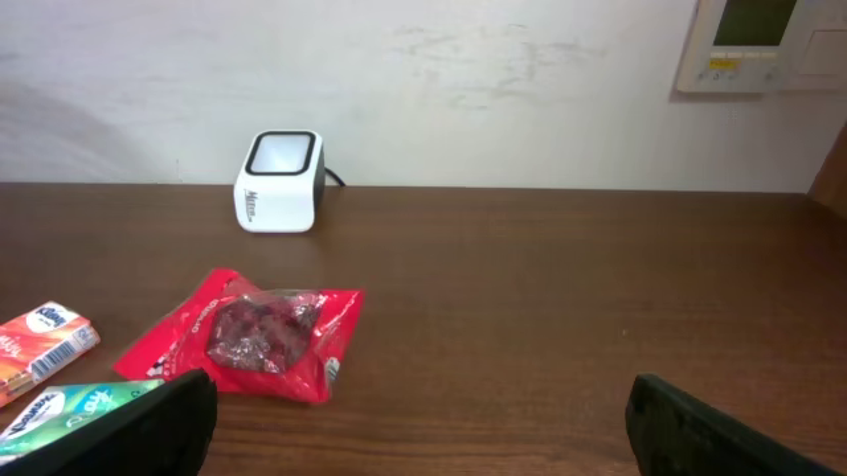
(1) Left or right: where is the red snack bag at (x=266, y=337) relative to the jaws?
Solution: Looks like left.
(2) Figure out the distance from the fingertips to the barcode at (x=62, y=352). [centimetres]
Solution: Something like 34.6 centimetres.
(3) How far must I push the gripper forward so the fingertips line up with the red snack bag at (x=266, y=337)? [centimetres]
Solution: The red snack bag at (x=266, y=337) is 16.3 centimetres ahead.
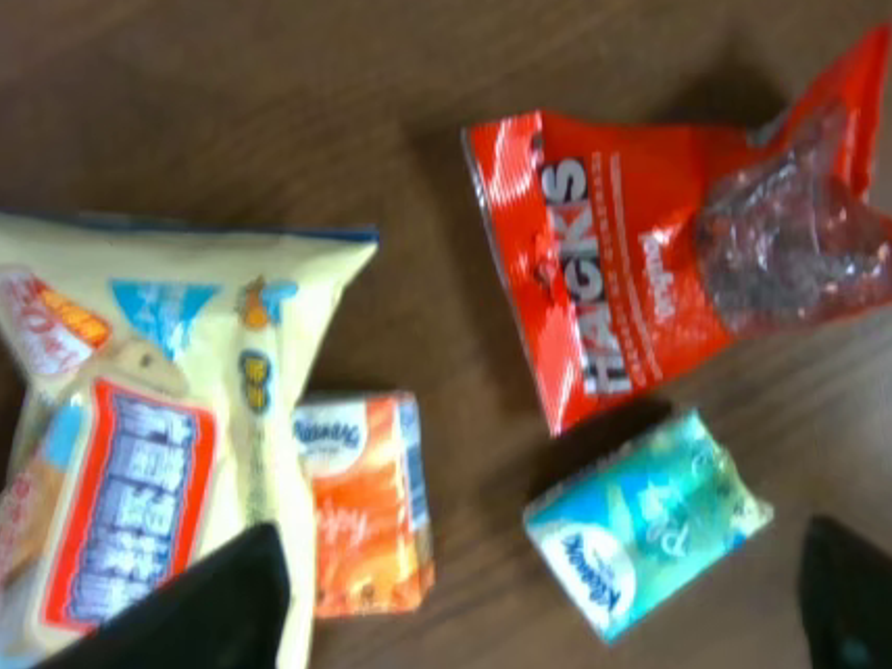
(4) Left or right: where is the packet at (x=692, y=238) relative to the jaws?
Solution: Looks like right.
(5) How far must I push the gripper forward so the fingertips line up with the packet at (x=692, y=238)? [centimetres]
Solution: The packet at (x=692, y=238) is 14.2 centimetres ahead.
